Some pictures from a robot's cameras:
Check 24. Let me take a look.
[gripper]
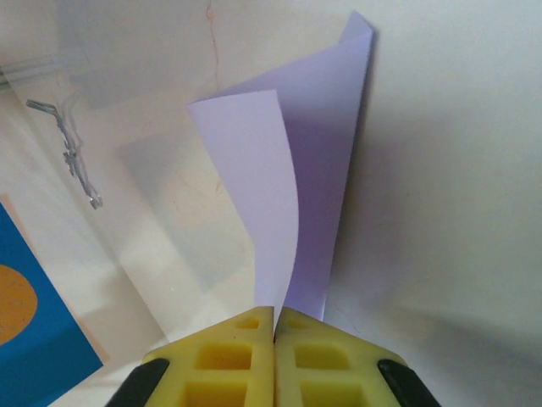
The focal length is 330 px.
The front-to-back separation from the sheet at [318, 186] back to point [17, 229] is 0.58 m.
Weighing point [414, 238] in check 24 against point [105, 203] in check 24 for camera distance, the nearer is point [414, 238] in check 24.
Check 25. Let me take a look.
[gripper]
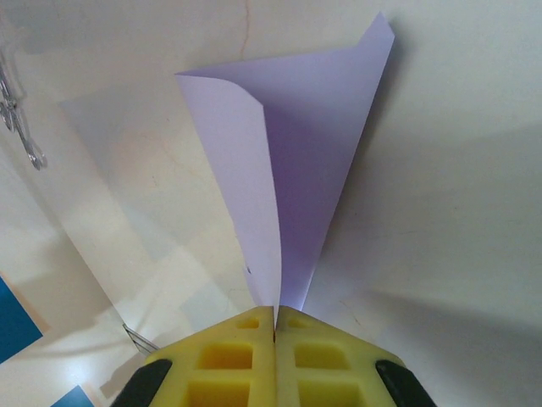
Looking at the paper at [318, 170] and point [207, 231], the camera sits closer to the paper at [318, 170].
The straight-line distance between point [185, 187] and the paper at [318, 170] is 0.11 m.
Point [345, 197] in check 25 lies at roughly 0.11 m from the camera.
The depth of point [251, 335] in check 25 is 0.07 m.
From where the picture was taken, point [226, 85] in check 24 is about 0.12 m away.
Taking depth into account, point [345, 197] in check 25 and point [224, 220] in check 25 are 0.08 m apart.
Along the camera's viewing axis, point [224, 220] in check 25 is 0.17 m out.
